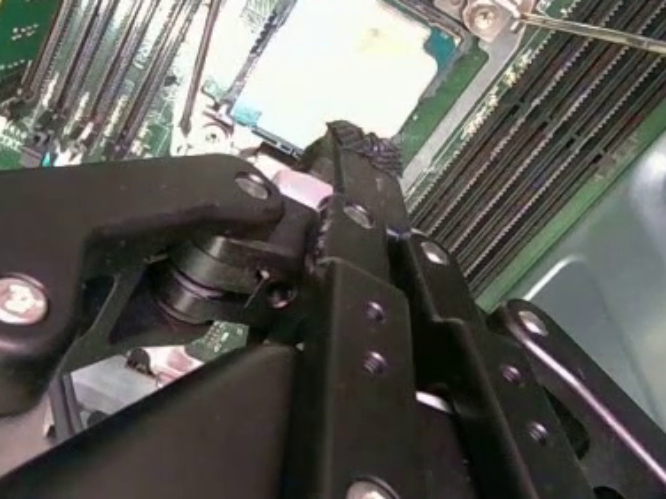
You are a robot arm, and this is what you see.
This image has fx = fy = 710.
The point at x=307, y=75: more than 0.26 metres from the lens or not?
no
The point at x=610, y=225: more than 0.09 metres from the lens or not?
yes
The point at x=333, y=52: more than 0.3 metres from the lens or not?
no
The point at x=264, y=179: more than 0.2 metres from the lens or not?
no
